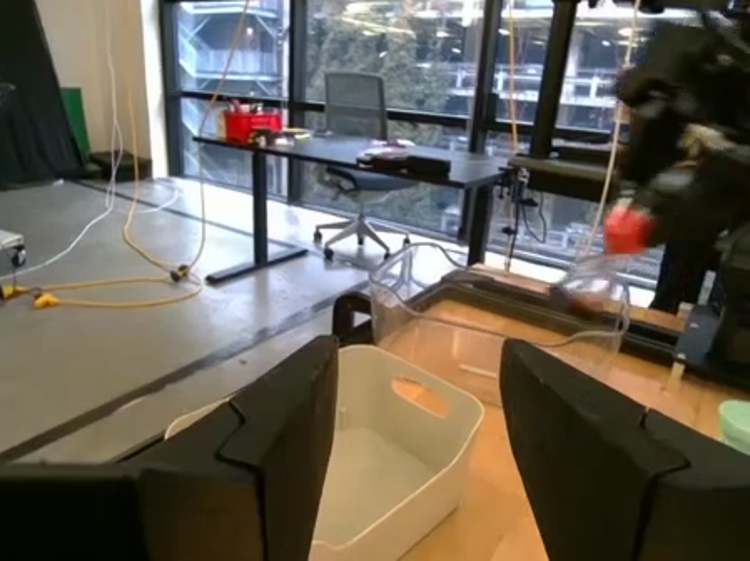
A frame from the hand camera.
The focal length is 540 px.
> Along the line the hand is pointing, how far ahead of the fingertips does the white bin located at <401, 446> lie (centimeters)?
29.0
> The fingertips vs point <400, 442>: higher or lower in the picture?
higher
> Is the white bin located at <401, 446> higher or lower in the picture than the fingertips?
lower
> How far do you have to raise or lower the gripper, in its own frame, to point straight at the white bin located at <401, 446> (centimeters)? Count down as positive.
25.1
